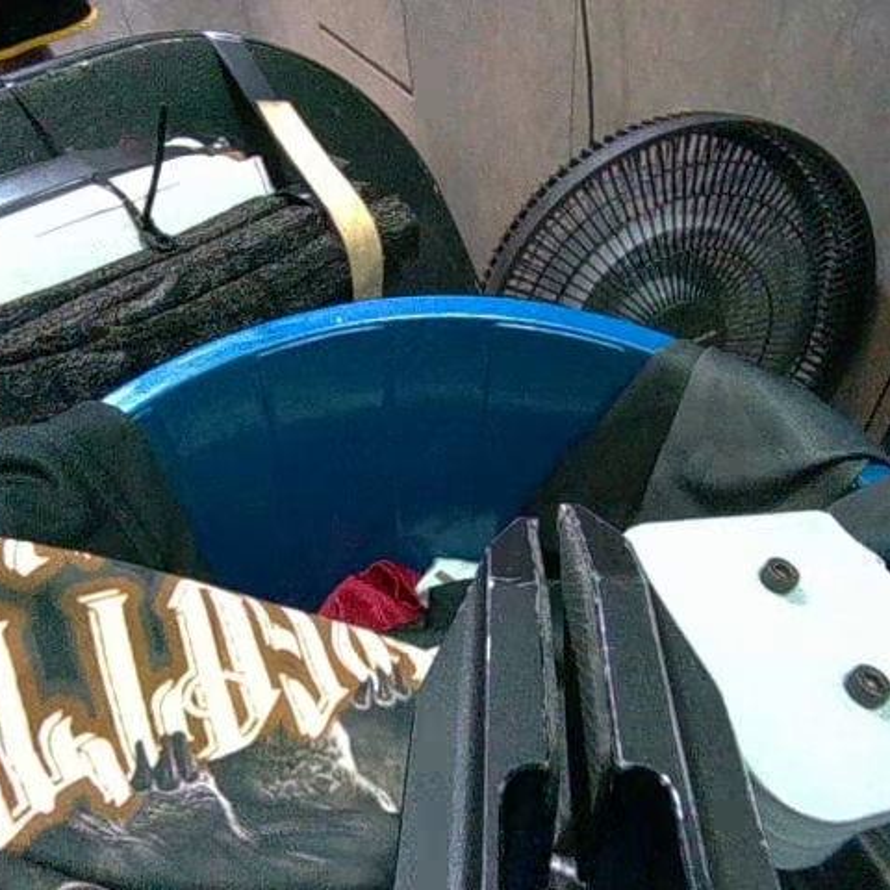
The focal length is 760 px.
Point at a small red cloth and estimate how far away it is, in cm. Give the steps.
Pixel: (375, 594)
Edge pixels: (338, 584), (424, 608)
Size in pixels = √((424 - 338)² + (608 - 584)²) = 89 px
Real size ≈ 4.2 cm
Depth = focal length × real size / size in pixels = 760 × 4.2 / 89 = 35.9 cm
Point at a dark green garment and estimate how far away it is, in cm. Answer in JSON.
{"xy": [727, 438], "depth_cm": 25.5}
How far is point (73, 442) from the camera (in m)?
0.23
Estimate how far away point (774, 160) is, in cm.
53.3
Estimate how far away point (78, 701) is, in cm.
16.9
